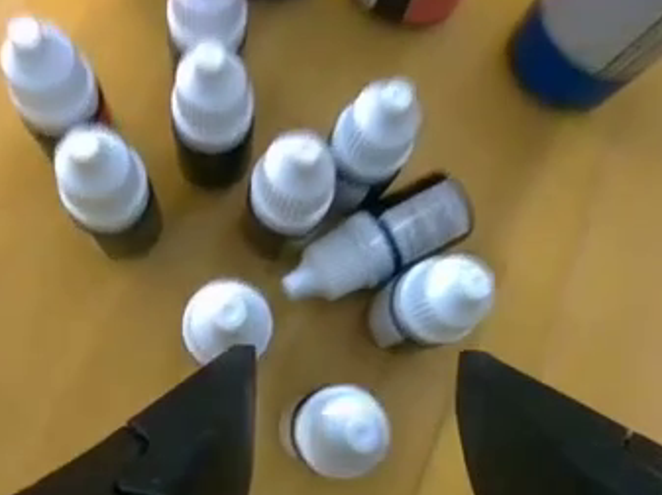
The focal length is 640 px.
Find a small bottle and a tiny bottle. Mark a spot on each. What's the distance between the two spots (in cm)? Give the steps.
Small bottle: pixel (107, 197), depth ≈ 12.3 cm
Tiny bottle: pixel (431, 305), depth ≈ 12.4 cm
Offset across the image ≈ 6.6 cm
Depth offset = 12.4 - 12.3 = 0.1 cm
Total distance = √(offset across the image² + depth offset²) = √(6.6² + 0.1²) = 6.6 cm
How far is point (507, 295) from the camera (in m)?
0.170
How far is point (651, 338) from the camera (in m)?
0.172
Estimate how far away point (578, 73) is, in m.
0.165
